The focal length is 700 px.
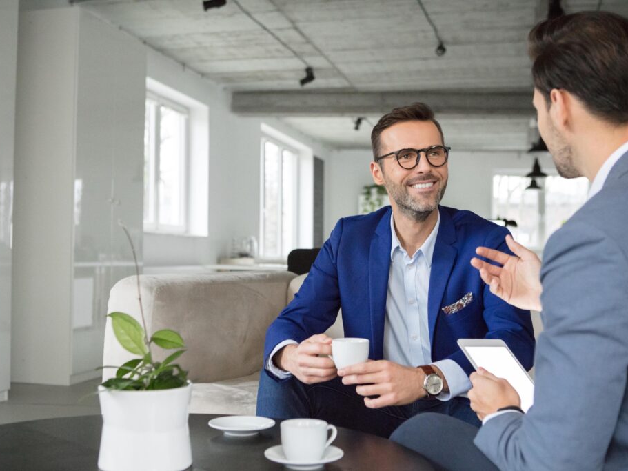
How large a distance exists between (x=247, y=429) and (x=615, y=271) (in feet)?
2.25

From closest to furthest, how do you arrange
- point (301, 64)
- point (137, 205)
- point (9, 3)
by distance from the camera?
1. point (9, 3)
2. point (137, 205)
3. point (301, 64)

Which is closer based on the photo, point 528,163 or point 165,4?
point 165,4

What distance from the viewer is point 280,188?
1124cm

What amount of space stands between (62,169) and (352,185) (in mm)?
9037

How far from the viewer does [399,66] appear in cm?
770

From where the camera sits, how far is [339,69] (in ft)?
25.8

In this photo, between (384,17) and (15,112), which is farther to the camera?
(384,17)

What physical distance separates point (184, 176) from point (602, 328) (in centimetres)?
734

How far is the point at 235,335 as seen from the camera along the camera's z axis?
2.63 m

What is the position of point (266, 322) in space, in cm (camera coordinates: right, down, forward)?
(-19, 35, 279)

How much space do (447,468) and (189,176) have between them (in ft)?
23.1

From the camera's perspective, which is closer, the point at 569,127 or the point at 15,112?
the point at 569,127

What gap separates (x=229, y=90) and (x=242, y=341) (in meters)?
6.47

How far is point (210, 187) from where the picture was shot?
316 inches

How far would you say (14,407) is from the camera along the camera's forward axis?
4.07 meters

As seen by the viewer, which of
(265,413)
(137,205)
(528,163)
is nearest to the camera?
(265,413)

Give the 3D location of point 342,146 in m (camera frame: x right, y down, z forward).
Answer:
(0.53, -1.68, 13.20)

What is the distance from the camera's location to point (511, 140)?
1205 centimetres

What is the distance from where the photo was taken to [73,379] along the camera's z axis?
4.88 meters

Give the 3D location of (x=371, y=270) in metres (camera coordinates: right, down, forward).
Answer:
(0.16, 0.10, 2.01)

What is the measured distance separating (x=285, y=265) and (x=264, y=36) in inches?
92.3

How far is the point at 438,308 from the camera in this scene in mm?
1899
